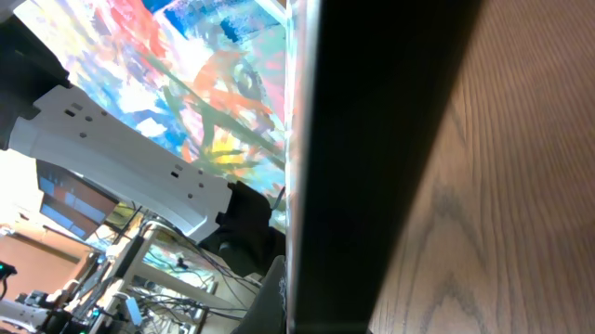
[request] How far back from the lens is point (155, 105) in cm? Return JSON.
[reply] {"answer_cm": 110.9}
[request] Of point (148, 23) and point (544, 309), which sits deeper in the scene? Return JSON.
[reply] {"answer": "point (148, 23)"}
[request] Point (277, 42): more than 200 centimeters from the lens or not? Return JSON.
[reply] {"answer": false}
